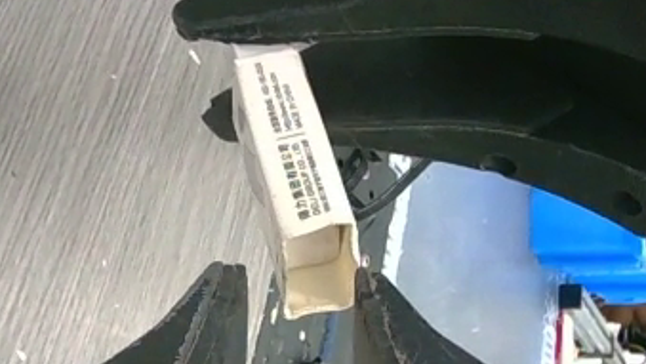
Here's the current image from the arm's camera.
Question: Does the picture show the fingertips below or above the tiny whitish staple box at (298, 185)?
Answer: below

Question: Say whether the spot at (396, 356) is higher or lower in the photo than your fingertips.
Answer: lower

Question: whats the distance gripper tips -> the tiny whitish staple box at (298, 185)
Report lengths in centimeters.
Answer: ~2 centimeters

